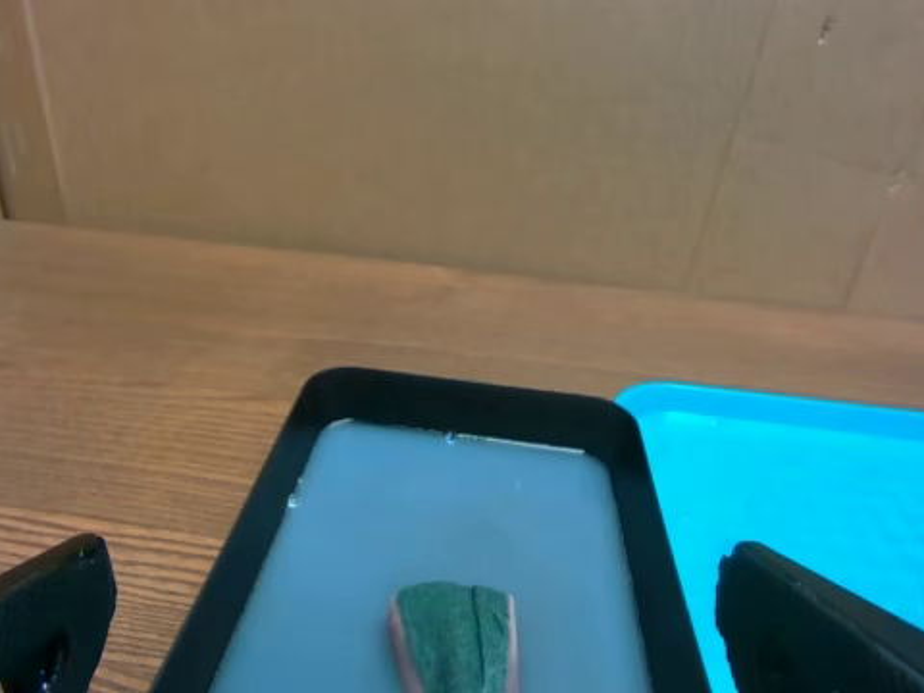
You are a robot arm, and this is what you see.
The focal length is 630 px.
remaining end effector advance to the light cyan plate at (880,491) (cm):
22
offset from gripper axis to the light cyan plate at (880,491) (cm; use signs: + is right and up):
27, -16
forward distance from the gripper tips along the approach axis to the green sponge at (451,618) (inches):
4
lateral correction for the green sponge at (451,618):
right
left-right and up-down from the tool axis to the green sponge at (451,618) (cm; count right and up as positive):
1, -13
